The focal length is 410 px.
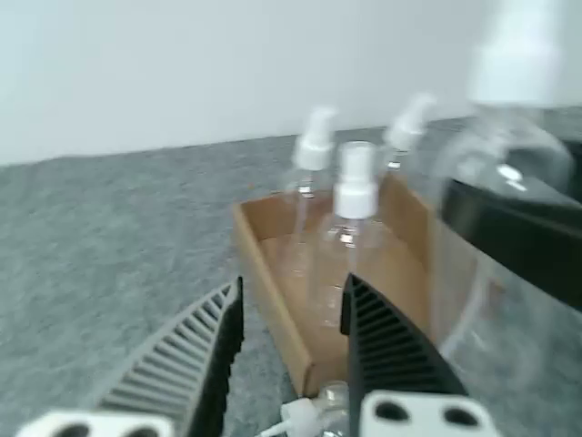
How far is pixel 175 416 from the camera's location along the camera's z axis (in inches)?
2.96

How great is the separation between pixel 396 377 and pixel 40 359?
27.7 centimetres

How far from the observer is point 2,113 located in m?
0.40

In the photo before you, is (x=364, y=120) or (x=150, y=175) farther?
(x=364, y=120)

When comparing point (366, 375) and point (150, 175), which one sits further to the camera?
point (150, 175)

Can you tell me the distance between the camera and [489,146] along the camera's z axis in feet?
0.44

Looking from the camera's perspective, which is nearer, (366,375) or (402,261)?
(366,375)

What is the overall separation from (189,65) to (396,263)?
0.28 m

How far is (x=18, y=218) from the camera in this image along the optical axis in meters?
0.37

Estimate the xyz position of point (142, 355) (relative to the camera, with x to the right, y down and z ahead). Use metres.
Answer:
(-0.032, 0.029, 0.089)

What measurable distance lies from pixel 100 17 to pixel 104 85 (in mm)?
63

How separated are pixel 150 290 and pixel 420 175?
1.025 feet

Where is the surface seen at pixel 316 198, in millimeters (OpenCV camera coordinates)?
(19, -15, 292)

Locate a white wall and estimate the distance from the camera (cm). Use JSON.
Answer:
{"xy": [181, 64], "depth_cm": 41.5}

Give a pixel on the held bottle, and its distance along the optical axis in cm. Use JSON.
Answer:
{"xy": [510, 182], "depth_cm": 13.2}

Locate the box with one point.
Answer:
(264, 263)

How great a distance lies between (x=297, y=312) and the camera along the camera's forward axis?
0.31m

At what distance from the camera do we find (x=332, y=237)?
0.25 meters

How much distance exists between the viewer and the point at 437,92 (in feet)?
1.73

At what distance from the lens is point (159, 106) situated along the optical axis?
1.429 ft
